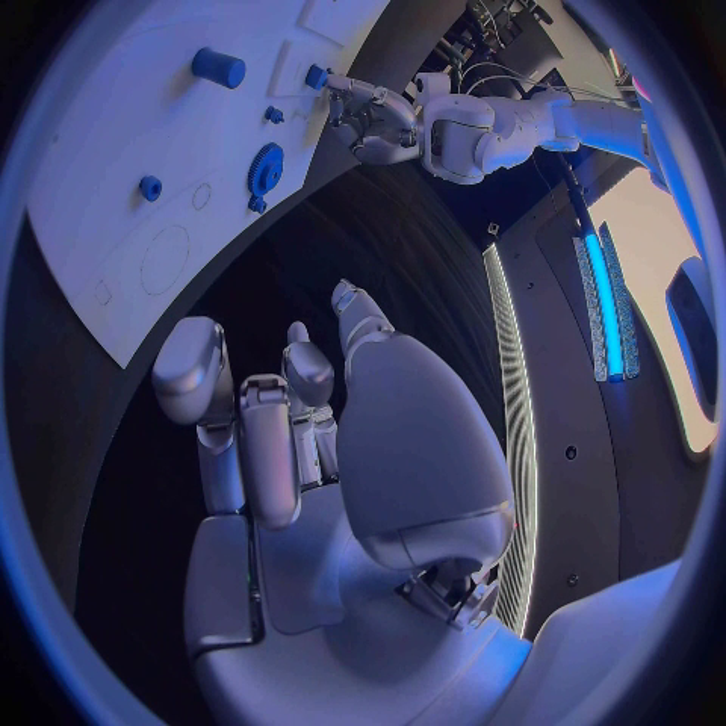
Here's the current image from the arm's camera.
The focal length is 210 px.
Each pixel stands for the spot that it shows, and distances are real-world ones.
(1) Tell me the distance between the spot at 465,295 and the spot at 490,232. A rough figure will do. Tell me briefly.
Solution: That's roughly 1.5 m.
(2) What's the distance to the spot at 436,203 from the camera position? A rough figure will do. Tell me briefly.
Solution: Somewhere near 1.9 m.
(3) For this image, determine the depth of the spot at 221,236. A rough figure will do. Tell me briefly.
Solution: 0.2 m.
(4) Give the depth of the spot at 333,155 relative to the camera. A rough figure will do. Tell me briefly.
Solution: Looks like 0.4 m.
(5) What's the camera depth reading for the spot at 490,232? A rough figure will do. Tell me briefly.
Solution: The spot at 490,232 sits about 2.2 m away.
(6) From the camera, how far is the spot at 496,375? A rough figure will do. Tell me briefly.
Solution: Estimated at 1.6 m.
